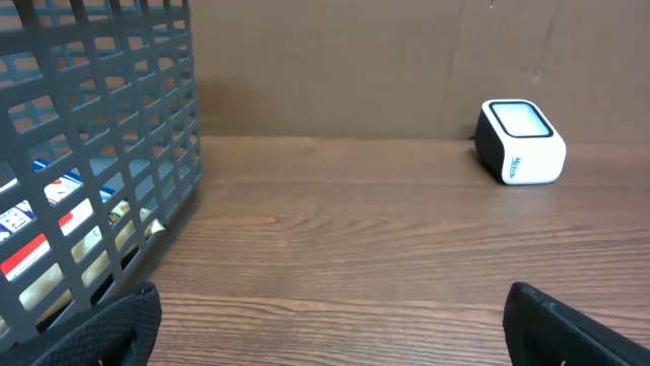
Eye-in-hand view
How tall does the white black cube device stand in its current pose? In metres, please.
0.089 metres.
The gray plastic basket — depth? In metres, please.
0.221 metres.
